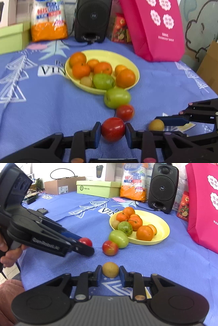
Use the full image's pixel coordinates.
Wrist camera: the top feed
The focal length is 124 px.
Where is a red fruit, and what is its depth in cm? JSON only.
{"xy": [113, 129], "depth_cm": 13.2}
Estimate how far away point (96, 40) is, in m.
0.436
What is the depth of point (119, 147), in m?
0.161
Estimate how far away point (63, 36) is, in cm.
40.3
